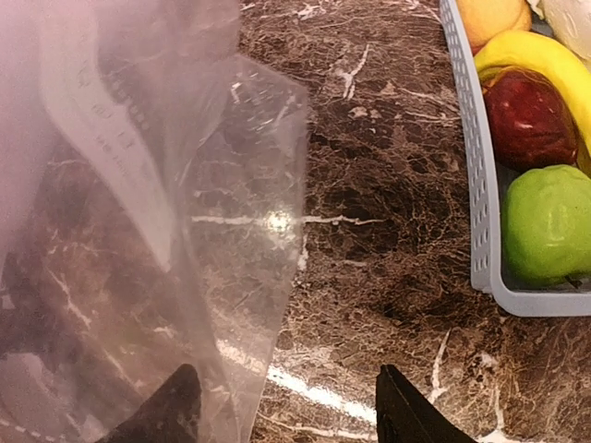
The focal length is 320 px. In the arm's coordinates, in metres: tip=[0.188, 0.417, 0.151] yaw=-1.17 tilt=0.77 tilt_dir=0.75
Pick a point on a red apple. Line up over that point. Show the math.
Red apple: at (534, 133)
Going straight down, the gripper lands at: (349, 338)
Gap right in the image ≈ 0.136 m
Gap up in the image ≈ 0.116 m
Image right, in the arm's axes = (cos(yaw), sin(yaw)) = (cos(-1.17), sin(-1.17)) = (0.390, -0.921)
Image up, in the arm's axes = (-sin(yaw), cos(yaw)) = (0.921, 0.390)
Move = gap right × image right + gap up × image up = 0.136 × (0.390, -0.921) + 0.116 × (0.921, 0.390) = (0.160, -0.080) m
Target = tip + move = (0.188, 0.417) + (0.160, -0.080) = (0.348, 0.337) m
Distance to move = √(0.160² + (-0.080)²) = 0.179 m
Lined up already (within 0.02 m)? 0.179 ≥ 0.02, so no
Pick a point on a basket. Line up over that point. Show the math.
Basket: at (489, 179)
Going straight down, the gripper lands at: (349, 338)
Gap right in the image ≈ 0.089 m
Gap up in the image ≈ 0.080 m
Image right, in the arm's axes = (cos(yaw), sin(yaw)) = (cos(-1.17), sin(-1.17)) = (0.390, -0.921)
Image up, in the arm's axes = (-sin(yaw), cos(yaw)) = (0.921, 0.390)
Move = gap right × image right + gap up × image up = 0.089 × (0.390, -0.921) + 0.080 × (0.921, 0.390) = (0.108, -0.051) m
Target = tip + move = (0.188, 0.417) + (0.108, -0.051) = (0.296, 0.366) m
Distance to move = √(0.108² + (-0.051)²) = 0.119 m
Lined up already (within 0.02 m)? 0.119 ≥ 0.02, so no
